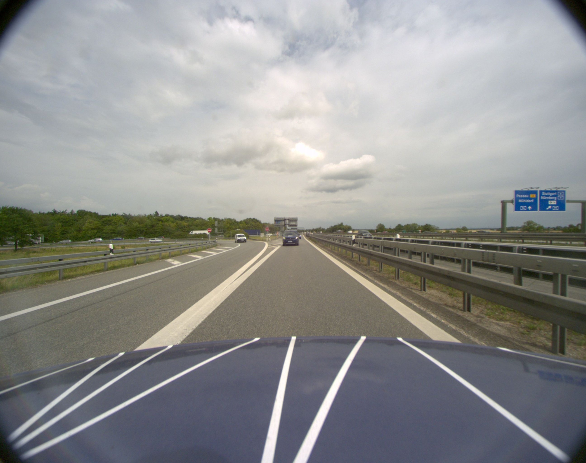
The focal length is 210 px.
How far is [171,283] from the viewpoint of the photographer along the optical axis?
7331 mm

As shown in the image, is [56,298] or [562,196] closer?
[56,298]

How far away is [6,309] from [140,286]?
106 inches

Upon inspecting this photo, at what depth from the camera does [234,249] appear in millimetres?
22625

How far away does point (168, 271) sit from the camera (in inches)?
385

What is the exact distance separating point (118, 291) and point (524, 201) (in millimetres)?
59339

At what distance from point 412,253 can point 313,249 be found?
13.0m

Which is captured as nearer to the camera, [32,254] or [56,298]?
[56,298]

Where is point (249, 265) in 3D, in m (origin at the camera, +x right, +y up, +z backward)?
(-2.26, -1.63, -10.44)

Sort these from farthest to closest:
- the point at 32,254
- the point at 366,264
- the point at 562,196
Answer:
1. the point at 32,254
2. the point at 562,196
3. the point at 366,264

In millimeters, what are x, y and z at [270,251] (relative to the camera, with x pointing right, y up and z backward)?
(-2015, -1521, -17741)

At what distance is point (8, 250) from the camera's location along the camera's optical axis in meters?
58.1

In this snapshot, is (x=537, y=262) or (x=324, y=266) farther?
(x=324, y=266)

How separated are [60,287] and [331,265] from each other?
33.8 feet

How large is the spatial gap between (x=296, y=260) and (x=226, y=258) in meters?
5.13

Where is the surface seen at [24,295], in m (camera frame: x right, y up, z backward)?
(-8.28, -1.90, -6.32)

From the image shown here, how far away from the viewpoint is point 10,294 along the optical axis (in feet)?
21.8

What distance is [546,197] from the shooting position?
38.8 meters

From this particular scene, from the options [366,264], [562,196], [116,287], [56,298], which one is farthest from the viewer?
[562,196]

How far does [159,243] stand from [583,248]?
79.2m

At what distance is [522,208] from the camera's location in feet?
127

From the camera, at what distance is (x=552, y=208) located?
127 ft

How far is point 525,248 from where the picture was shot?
14.6m
